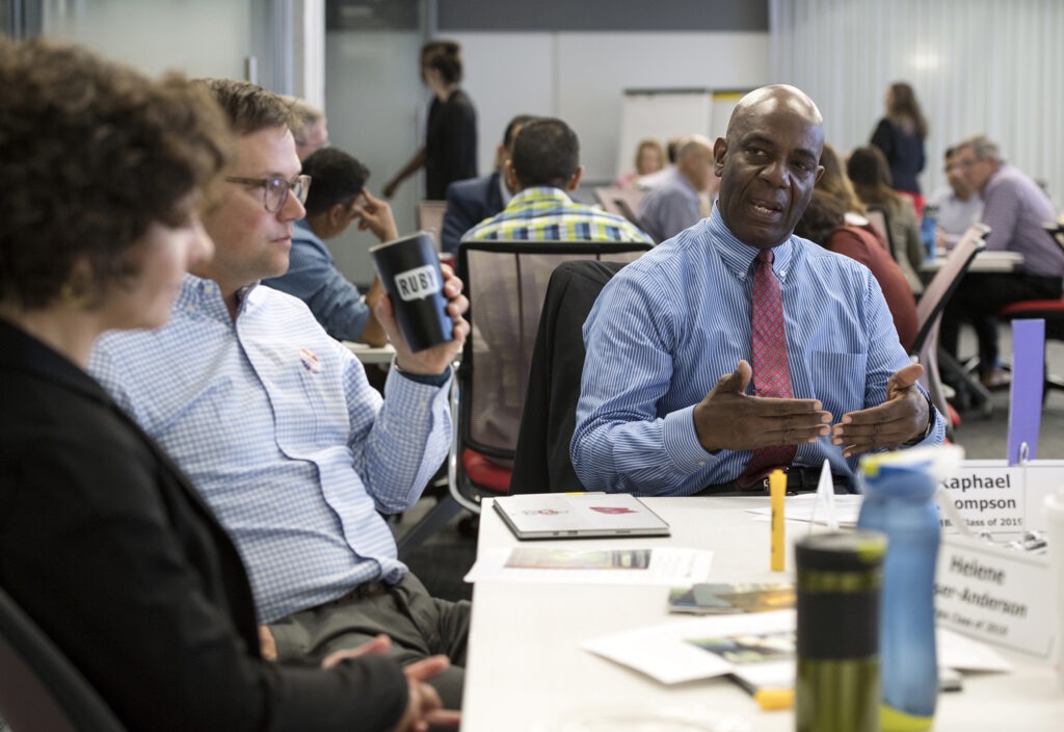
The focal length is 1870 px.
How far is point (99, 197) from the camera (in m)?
2.141
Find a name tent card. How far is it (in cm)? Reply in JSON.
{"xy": [995, 595], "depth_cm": 231.6}
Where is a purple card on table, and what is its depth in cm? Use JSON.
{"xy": [1026, 389], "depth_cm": 280.0}
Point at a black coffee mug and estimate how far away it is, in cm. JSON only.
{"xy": [415, 288], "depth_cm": 264.1}
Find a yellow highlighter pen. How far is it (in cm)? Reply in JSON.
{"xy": [777, 518], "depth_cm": 268.6}
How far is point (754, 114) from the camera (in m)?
3.603
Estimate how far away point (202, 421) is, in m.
2.834
